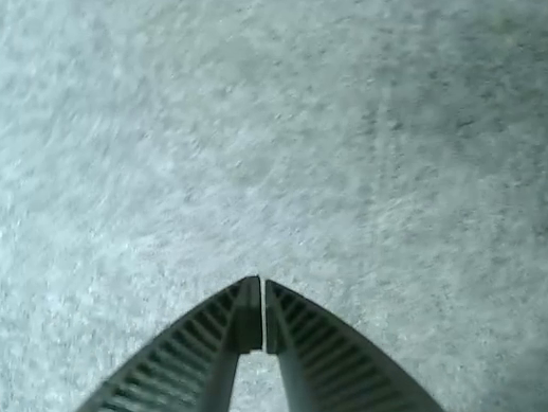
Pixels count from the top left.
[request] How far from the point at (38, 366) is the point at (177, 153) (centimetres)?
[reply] About 16.3 cm apart.
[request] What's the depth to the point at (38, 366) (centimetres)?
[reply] That's 30.0 cm.
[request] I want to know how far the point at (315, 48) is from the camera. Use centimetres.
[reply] 24.1 cm, roughly.
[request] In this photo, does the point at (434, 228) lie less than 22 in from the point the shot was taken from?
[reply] yes
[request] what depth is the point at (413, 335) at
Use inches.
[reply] Around 9.8 in.
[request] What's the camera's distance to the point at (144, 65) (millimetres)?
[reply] It's about 260 mm away.
